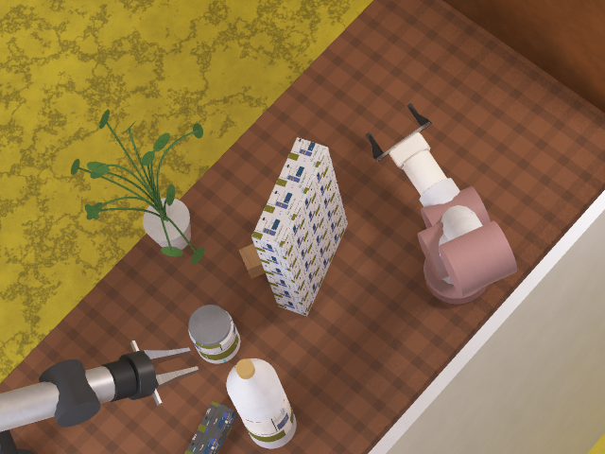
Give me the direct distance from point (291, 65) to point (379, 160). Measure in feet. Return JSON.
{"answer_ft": 3.8}

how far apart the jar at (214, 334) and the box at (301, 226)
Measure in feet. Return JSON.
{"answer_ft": 0.9}

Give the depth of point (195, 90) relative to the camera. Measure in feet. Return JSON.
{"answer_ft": 14.2}

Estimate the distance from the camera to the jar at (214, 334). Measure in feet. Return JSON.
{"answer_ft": 10.2}

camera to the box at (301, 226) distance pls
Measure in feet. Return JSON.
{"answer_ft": 9.8}

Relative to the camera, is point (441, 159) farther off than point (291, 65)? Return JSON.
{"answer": false}

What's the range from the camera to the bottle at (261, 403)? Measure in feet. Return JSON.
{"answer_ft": 9.5}

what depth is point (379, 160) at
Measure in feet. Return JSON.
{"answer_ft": 10.5}

